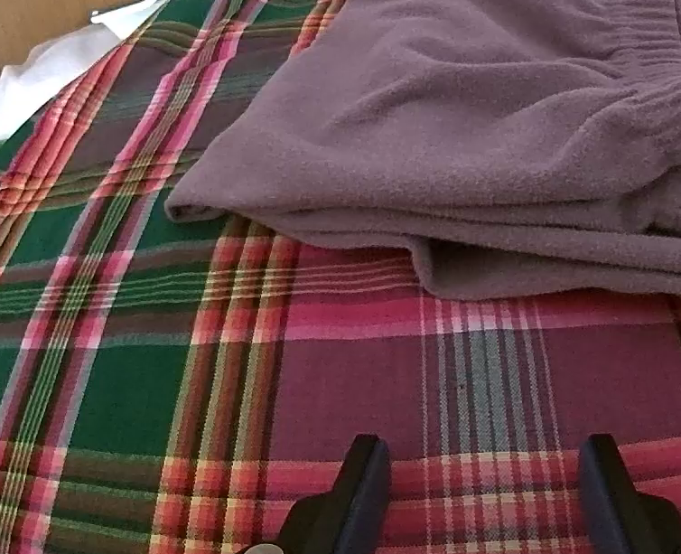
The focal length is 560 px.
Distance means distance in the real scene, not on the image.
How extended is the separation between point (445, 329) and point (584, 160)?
0.192 feet

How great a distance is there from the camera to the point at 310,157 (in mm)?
166

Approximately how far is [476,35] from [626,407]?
139 millimetres

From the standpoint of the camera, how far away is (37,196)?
0.248m

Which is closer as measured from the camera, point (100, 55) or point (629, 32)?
point (629, 32)

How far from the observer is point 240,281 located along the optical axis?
0.586ft

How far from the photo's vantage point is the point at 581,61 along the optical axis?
176 millimetres

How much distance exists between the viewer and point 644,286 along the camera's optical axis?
13.5 centimetres

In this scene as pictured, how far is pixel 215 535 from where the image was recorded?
12.3 centimetres

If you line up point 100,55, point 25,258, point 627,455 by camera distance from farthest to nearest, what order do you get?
1. point 100,55
2. point 25,258
3. point 627,455

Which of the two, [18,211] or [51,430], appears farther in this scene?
[18,211]

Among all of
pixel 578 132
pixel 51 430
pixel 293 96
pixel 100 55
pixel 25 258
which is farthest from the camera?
pixel 100 55

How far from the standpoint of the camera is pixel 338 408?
14.1 cm

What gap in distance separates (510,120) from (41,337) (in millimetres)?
176

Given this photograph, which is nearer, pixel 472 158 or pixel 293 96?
pixel 472 158

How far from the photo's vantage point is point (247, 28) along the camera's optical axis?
0.321 metres

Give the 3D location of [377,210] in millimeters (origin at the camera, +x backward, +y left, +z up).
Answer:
(-159, -10, 19)

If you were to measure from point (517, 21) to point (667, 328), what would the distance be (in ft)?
0.432

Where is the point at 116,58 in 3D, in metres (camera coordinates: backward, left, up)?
(-0.308, 0.145, 0.132)

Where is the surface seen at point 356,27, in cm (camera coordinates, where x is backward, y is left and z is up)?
(-21.2, -0.2, 10.1)

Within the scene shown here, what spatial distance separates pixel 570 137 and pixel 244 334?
0.352 feet

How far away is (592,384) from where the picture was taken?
12.8cm

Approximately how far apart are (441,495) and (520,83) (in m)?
0.125
